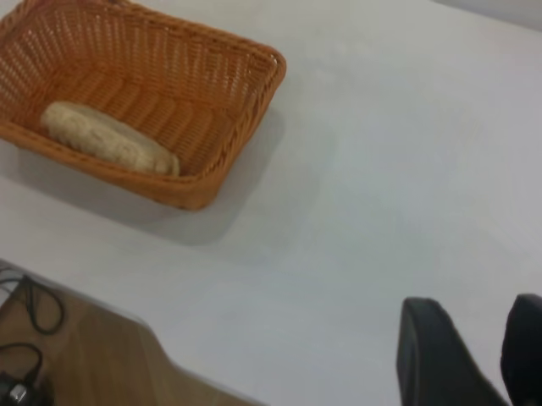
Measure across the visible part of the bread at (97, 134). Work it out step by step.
Real size ≈ 13.8 cm
Edges: (43, 113), (179, 167)
Apparent size = √((179 - 43)² + (167 - 113)²) = 146 px
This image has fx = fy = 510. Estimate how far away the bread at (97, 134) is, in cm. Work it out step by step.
Distance = focal length · real size / apparent size = 510 · 13.8 / 146 = 48.2 cm
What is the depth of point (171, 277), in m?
0.476
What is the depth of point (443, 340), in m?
0.102
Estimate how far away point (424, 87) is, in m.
0.627
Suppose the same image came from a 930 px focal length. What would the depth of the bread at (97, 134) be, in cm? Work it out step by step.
Distance = focal length · real size / apparent size = 930 · 13.8 / 146 = 87.9 cm
